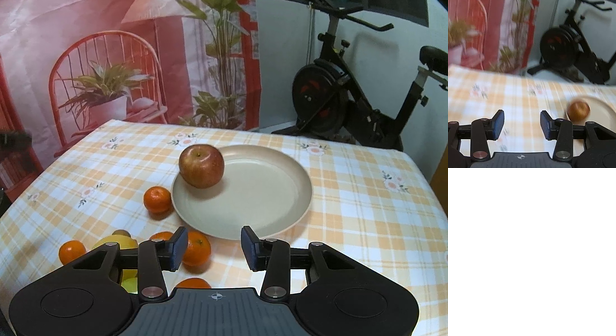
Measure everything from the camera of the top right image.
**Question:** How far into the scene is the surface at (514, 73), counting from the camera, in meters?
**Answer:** about 1.054 m

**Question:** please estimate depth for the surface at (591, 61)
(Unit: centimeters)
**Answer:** about 126.2 cm

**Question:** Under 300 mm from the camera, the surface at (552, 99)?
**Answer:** no

